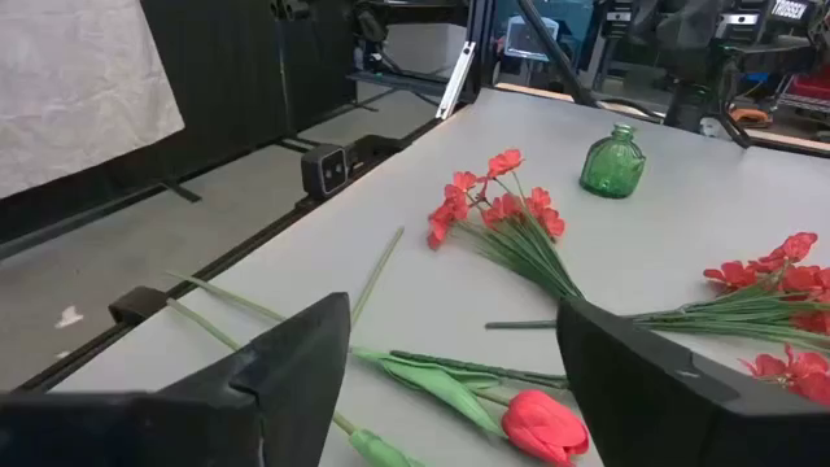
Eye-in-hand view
As seen by the hand camera, should the hand move up or down to line up on the long green leaf located at (424, 375)? Format: JSON
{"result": "down"}
Tell me which way, left or right, the TCP should go for the stem located at (393, 241). Format: JSON
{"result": "left"}
how much further does the gripper need to advance to be level with the long green leaf located at (424, 375)
[cm] A rough figure will do. Format: JSON
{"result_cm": 12}
Forward distance along the gripper's pointing direction, fingertips to the stem located at (393, 241) (cm)? A rough figure will do. Format: JSON
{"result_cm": 28}
